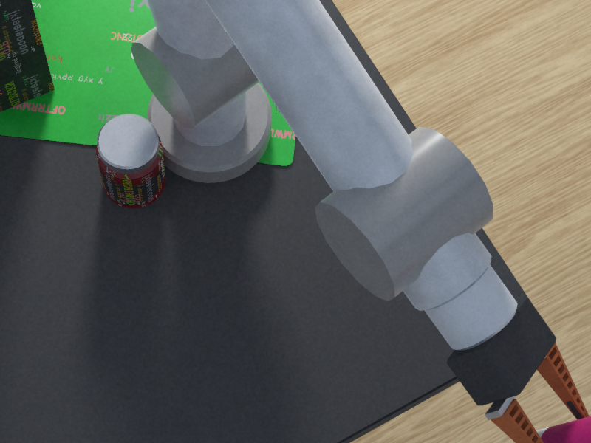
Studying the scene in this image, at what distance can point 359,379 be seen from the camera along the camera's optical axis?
52.51 inches

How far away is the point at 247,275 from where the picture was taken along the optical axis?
4.494 ft

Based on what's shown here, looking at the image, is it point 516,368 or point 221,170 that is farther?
point 221,170

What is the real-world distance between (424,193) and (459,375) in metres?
0.16

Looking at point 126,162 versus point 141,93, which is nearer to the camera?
point 126,162

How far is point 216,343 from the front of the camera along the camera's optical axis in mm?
1342

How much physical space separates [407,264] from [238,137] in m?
0.39

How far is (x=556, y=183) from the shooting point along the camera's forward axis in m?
2.29

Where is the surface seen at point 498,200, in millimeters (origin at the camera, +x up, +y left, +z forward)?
(35, -338, 2270)

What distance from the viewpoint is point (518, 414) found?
109.7 centimetres

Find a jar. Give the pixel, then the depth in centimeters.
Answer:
(131, 161), 130.3 centimeters

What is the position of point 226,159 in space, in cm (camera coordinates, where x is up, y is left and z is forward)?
(6.2, 7.0, 137.6)

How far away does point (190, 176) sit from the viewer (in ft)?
4.57

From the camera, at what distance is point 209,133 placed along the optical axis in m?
1.35

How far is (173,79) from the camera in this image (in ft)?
4.02

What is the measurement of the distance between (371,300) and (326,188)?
5.08 inches

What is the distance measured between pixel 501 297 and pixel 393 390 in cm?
27.6

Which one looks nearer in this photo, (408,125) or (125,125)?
(125,125)
